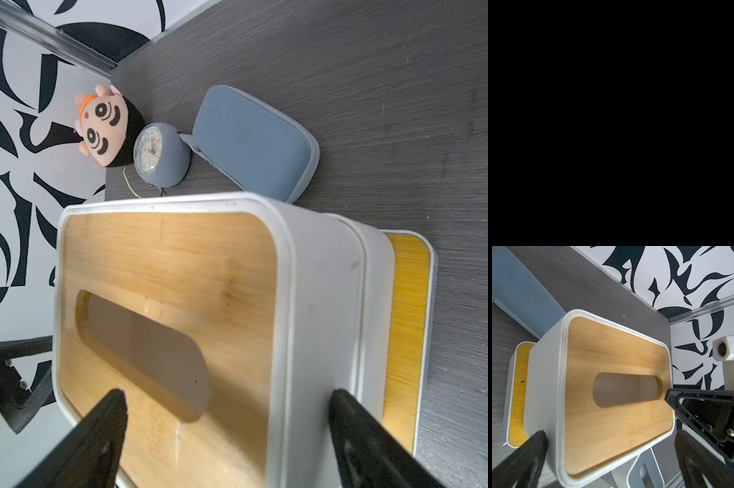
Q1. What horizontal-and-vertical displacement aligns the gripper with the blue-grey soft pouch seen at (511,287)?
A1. Left 16.4 cm, up 9.0 cm

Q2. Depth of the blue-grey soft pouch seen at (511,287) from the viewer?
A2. 22.8 cm

